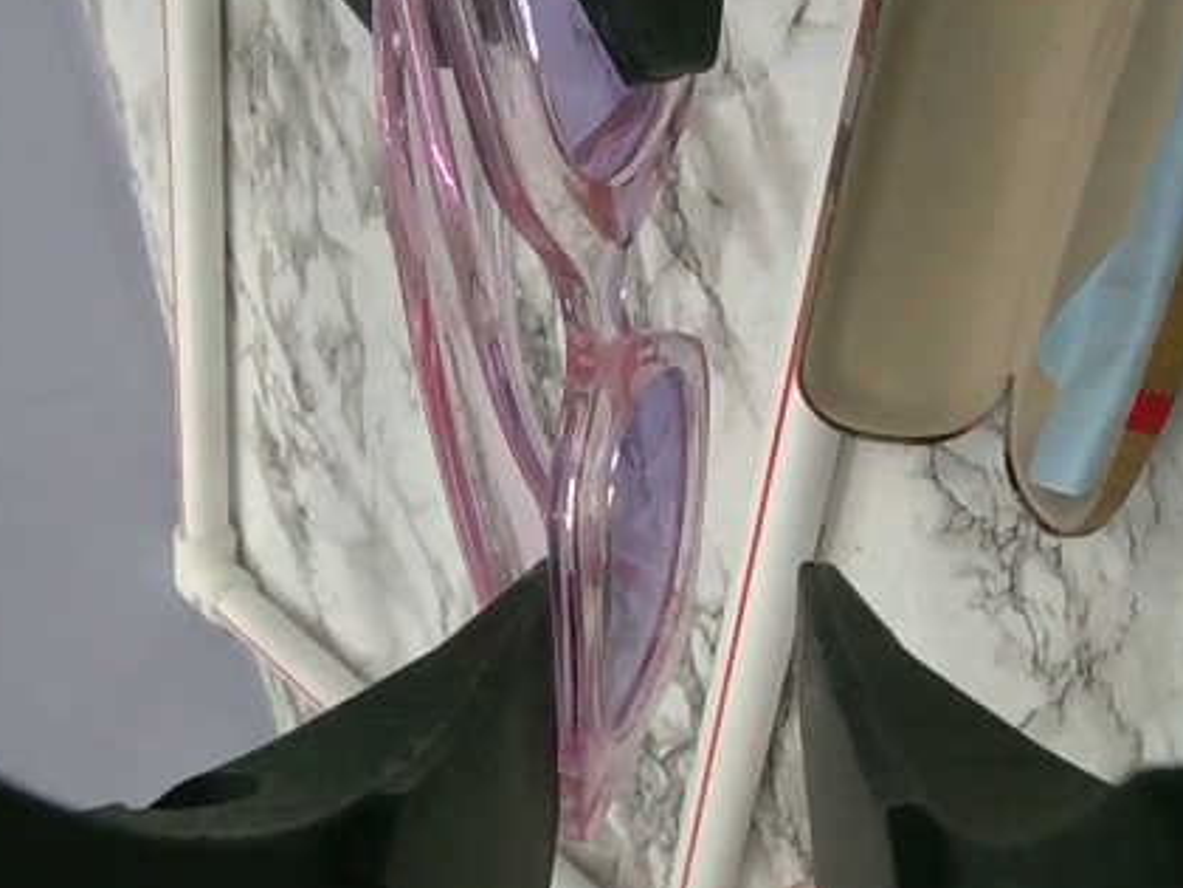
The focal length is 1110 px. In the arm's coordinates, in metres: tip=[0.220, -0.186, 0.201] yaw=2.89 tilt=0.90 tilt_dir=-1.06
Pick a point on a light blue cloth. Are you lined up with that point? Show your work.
Light blue cloth: pixel (1102, 334)
Going straight down, the gripper lands at: (1114, 401)
Gap right in the picture ≈ -0.010 m
Gap up in the picture ≈ 0.013 m
Picture right, in the arm's axes = (cos(yaw), sin(yaw)) = (cos(2.89), sin(2.89)) = (-0.969, 0.249)
Picture up, in the arm's axes = (-sin(yaw), cos(yaw)) = (-0.249, -0.969)
Move = gap right · picture right + gap up · picture up = -0.010 · (-0.969, 0.249) + 0.013 · (-0.249, -0.969) = (0.006, -0.015) m
New position = tip + move = (0.220, -0.186) + (0.006, -0.015) = (0.226, -0.201) m
Length of the move = √(0.006² + (-0.015)²) = 0.016 m
Lined up (within 0.02 m)? 0.016 < 0.02, so yes
